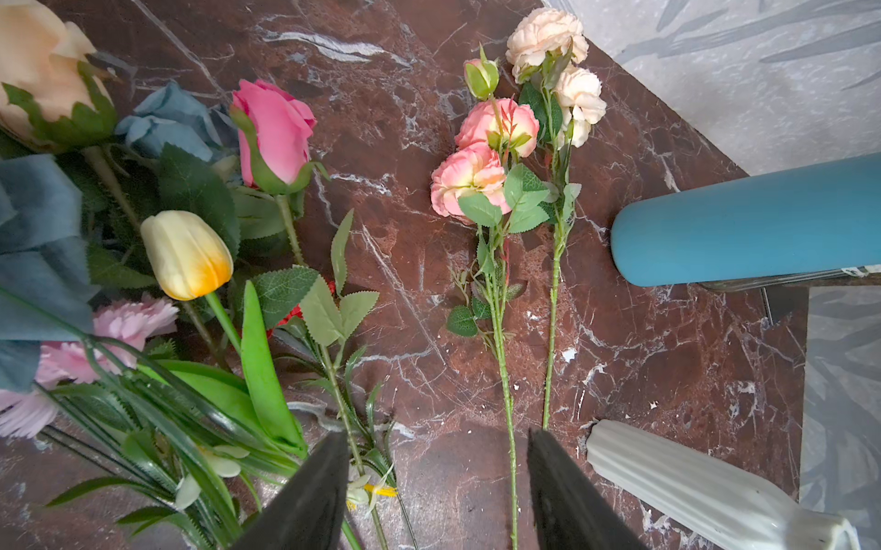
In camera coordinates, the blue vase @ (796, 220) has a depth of 9 inches.
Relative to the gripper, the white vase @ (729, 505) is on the right.
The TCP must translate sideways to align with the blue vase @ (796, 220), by 11 inches right.
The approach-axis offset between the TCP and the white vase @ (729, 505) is 3 inches.
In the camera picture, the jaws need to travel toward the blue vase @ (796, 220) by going up.
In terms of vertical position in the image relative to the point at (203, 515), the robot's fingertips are further up.
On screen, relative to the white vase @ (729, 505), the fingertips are higher.
